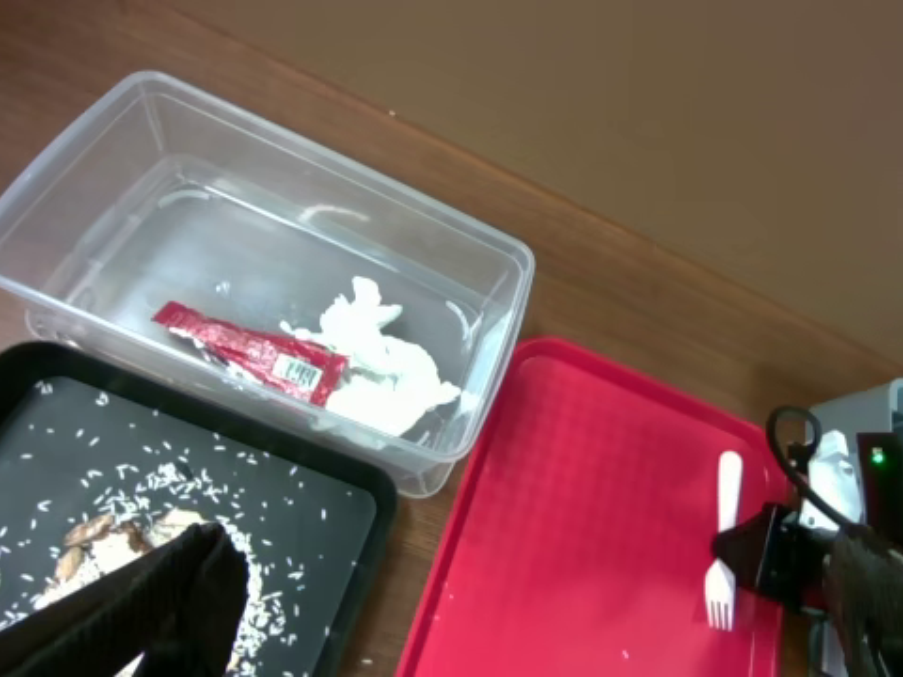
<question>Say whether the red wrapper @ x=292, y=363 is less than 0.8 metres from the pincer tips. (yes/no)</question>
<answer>Yes</answer>
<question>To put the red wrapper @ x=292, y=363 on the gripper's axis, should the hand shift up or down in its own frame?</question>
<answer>Down</answer>
